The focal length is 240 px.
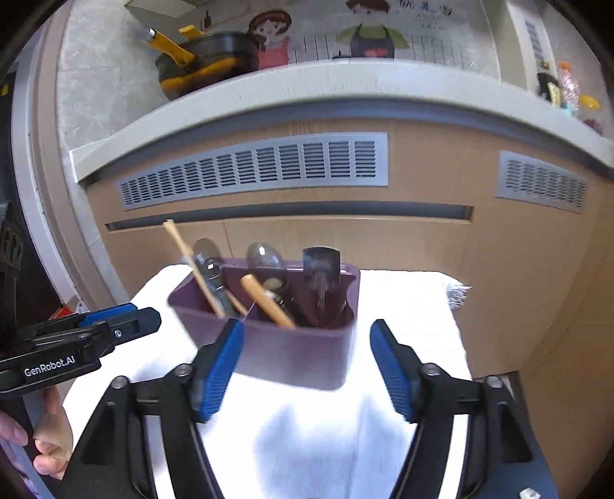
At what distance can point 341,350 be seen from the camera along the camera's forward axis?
0.180m

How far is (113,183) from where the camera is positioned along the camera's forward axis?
41.7 centimetres

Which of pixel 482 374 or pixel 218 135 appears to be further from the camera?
pixel 482 374

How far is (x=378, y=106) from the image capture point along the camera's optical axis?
265 millimetres

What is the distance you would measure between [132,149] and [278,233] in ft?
1.158

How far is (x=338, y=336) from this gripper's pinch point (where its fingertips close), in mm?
48

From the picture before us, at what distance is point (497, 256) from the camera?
0.333 metres

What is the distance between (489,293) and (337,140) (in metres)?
0.414

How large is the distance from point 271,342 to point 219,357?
0.341 feet

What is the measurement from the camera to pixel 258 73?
0.248 metres

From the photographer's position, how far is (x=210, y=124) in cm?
32.1

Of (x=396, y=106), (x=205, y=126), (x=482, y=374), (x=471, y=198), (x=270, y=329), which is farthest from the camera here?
(x=482, y=374)

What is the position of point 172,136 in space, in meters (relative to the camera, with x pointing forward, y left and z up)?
(0.339, 0.243, 0.227)

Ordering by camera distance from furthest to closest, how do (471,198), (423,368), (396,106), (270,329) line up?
(471,198)
(396,106)
(270,329)
(423,368)

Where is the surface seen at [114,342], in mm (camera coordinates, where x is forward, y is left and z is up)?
(112, 128, -55)

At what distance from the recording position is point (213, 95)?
272 mm

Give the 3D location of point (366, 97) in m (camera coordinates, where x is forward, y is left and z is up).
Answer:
(0.250, -0.080, 0.215)

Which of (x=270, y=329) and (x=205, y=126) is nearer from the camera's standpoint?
(x=270, y=329)

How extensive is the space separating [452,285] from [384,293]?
14.5 cm

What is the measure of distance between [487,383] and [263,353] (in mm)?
180

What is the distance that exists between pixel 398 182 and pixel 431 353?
0.789 ft

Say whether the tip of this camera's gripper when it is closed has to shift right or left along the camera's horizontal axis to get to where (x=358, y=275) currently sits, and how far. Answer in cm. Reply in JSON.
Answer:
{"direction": "right", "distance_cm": 4.9}

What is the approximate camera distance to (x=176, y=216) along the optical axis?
1.448 ft

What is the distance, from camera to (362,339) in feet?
0.911

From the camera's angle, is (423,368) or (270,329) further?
(270,329)

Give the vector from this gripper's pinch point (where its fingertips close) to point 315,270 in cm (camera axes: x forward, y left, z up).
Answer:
(6.3, -0.6, 2.9)

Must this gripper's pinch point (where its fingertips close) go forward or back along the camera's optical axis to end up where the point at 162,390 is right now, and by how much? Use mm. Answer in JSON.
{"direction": "back", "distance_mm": 65}
